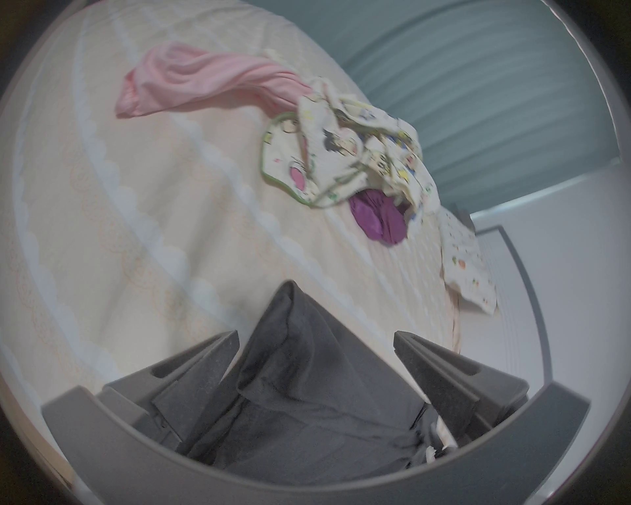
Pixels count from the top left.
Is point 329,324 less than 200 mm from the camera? yep
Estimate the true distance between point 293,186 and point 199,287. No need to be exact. Best guess: 125 mm.
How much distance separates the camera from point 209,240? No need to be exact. Roughly 108 mm from the viewpoint.
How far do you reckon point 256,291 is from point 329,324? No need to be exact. I get 75 mm.
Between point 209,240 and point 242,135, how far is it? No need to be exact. About 115 mm, straight-line.
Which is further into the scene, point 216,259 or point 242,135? It would be point 242,135.
